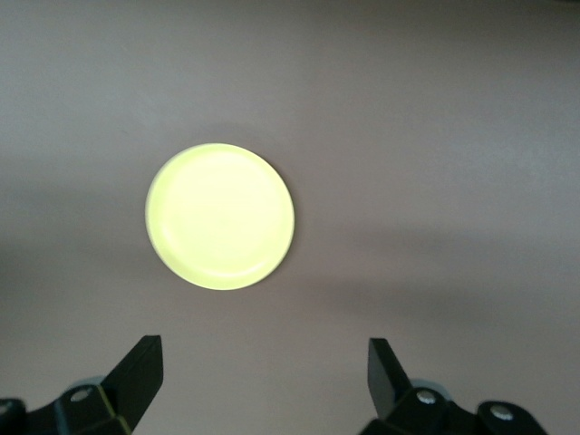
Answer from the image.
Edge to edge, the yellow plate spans 7 inches.
